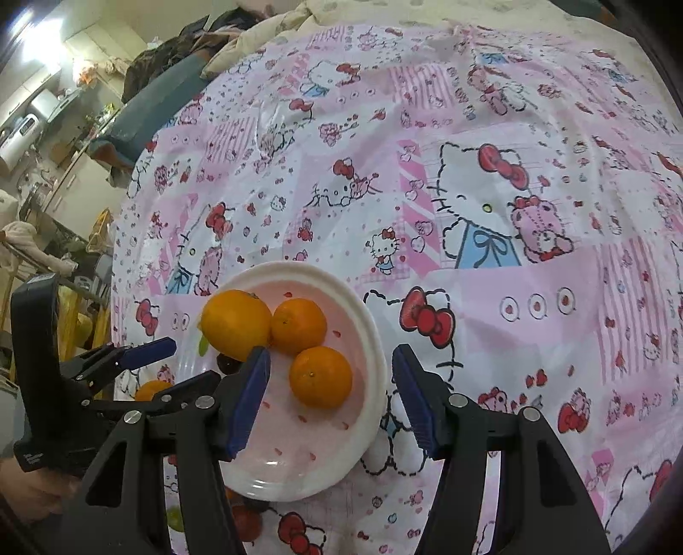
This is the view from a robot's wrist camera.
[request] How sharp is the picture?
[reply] Somewhat soft and grainy
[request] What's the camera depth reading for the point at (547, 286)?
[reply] 13.6 centimetres
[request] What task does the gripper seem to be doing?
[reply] It seems to be moving fruit onto or off a plate.
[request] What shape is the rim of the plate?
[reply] The rim of the plate is round.
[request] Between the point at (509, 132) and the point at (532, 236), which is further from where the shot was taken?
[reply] the point at (509, 132)
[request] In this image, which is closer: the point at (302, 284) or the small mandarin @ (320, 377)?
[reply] the small mandarin @ (320, 377)
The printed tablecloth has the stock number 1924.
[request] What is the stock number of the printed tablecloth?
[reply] 1924
